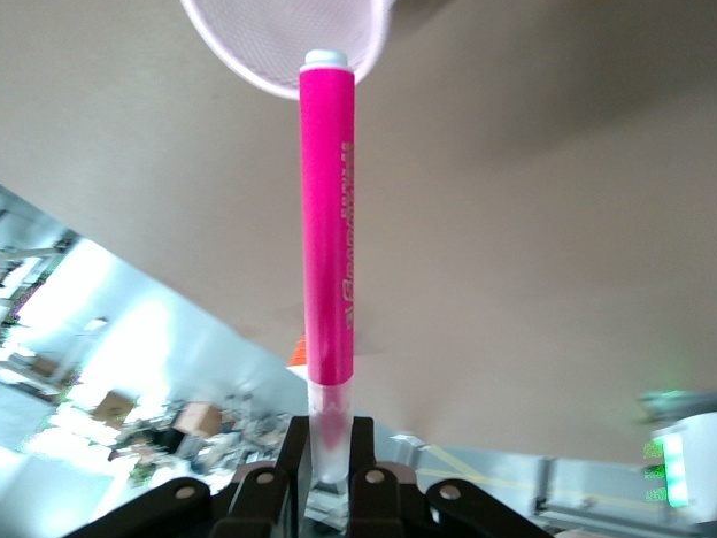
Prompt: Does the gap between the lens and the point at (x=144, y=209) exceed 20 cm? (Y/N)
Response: Y

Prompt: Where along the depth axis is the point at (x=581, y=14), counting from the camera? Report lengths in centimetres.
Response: Looks like 22.2 cm.

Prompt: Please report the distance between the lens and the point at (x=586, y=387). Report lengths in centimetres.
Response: 54.0 cm.

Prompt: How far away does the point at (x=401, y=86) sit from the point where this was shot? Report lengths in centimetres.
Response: It's 28.8 cm away.

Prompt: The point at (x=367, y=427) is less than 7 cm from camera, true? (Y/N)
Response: N

